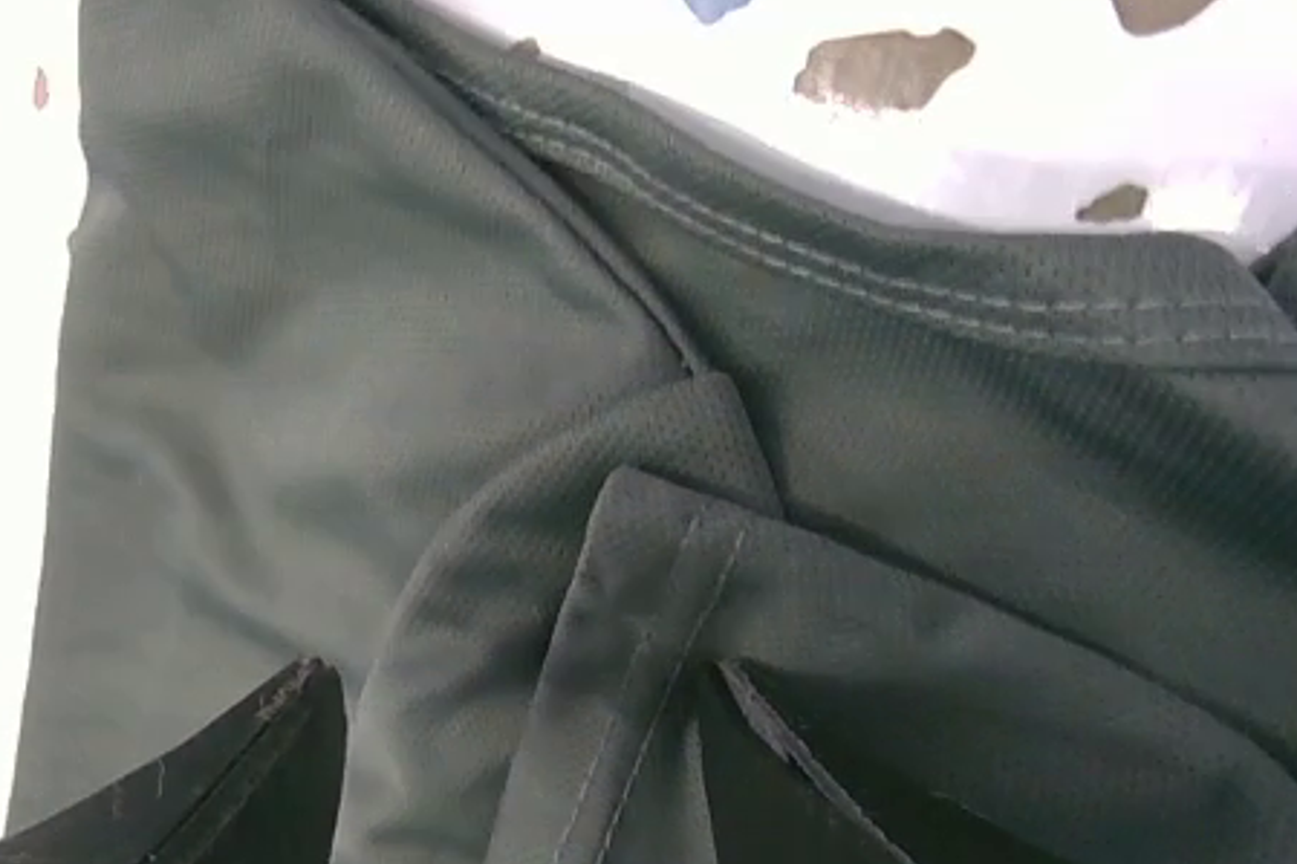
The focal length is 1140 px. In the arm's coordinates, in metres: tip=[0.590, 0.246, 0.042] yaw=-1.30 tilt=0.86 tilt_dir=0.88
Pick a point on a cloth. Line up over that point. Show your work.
Cloth: pixel (469, 391)
Going straight down, the gripper lands at: (542, 663)
Offset right in the image: about -0.014 m
Offset up in the image: about 0.036 m
Image right, in the arm's axes = (cos(yaw), sin(yaw)) = (cos(-1.30), sin(-1.30)) = (0.267, -0.964)
Image up, in the arm's axes = (-sin(yaw), cos(yaw)) = (0.964, 0.267)
Move = offset right * image right + offset up * image up = -0.014 * (0.267, -0.964) + 0.036 * (0.964, 0.267) = (0.031, 0.023) m
New position = tip + move = (0.590, 0.246) + (0.031, 0.023) = (0.621, 0.269) m
Length of the move = sqrt(0.031^2 + 0.023^2) = 0.039 m
Lined up before the move (within 0.02 m)? 0.039 >= 0.02, so no
